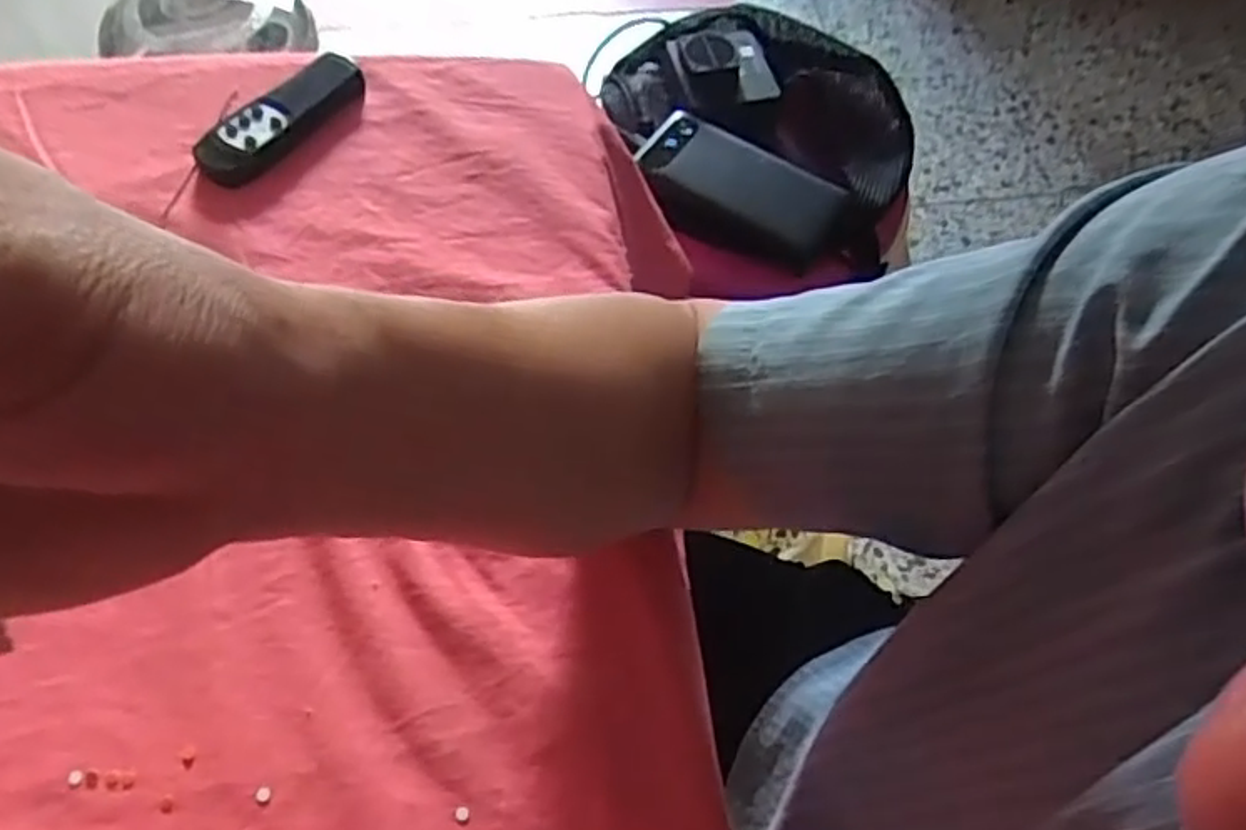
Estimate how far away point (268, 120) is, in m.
0.548
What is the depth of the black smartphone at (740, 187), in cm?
68.3
